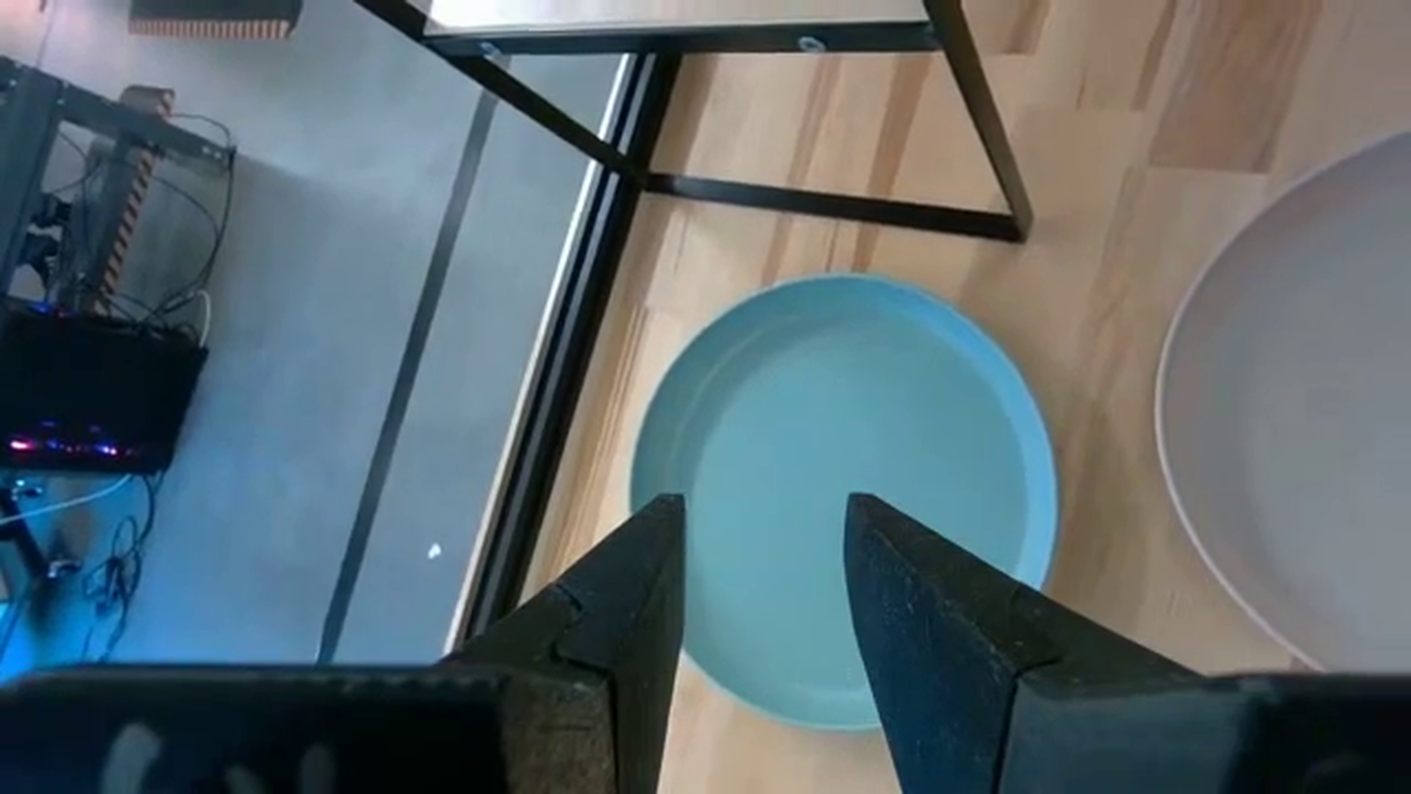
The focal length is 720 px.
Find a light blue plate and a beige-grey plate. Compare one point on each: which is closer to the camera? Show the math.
Light blue plate: at (841, 393), depth ~ 31.6 cm
Beige-grey plate: at (1286, 356), depth ~ 23.8 cm
Comparison: 23.8 < 31.6
Closer: beige-grey plate
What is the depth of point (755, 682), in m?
0.306
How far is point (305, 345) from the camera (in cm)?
209.1
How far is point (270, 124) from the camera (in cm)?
240.5
